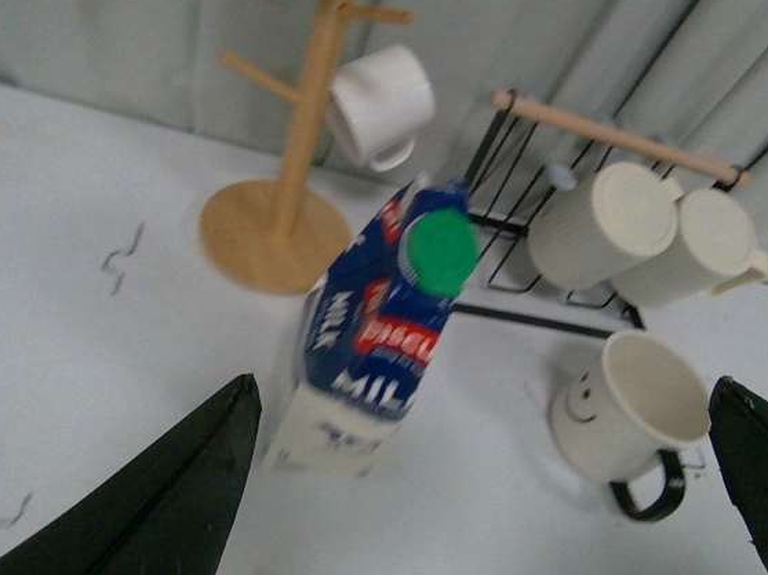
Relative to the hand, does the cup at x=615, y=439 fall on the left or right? Right.
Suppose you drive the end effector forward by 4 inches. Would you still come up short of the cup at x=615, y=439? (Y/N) Y.
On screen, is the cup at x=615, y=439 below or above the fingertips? Below.
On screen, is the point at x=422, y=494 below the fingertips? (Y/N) Y.
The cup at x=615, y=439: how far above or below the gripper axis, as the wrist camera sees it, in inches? Down: 8.7 inches.
